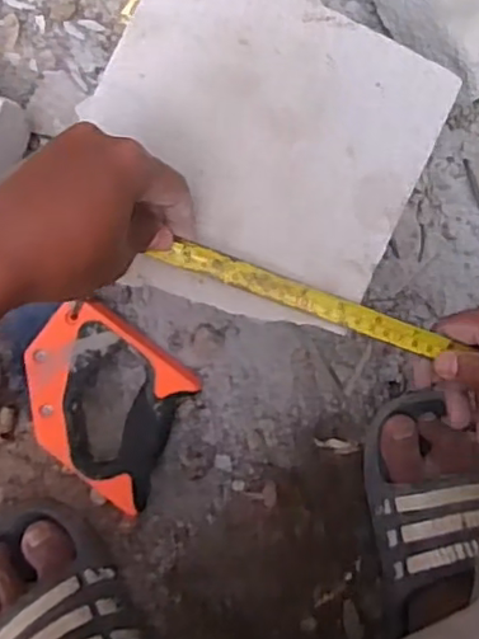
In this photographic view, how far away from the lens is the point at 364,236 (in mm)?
435

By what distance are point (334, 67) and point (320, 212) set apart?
0.09 metres

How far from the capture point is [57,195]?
1.088 feet

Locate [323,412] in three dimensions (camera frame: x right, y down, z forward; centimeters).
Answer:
(7.3, 7.4, 61.4)

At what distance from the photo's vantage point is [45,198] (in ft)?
1.08

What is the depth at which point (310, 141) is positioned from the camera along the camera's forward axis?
0.43m

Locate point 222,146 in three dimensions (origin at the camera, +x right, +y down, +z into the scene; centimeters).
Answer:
(-0.9, -10.6, 43.3)

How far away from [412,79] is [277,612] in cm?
45.1

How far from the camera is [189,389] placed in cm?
59.1

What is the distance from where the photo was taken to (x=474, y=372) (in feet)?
1.37

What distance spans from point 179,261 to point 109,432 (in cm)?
23.8

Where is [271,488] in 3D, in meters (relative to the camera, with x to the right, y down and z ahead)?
(0.031, 0.136, 0.632)

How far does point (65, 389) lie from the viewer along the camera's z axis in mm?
598

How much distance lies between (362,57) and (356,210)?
95 millimetres

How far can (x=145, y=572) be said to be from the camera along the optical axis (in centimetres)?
64.0

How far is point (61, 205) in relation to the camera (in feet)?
1.08
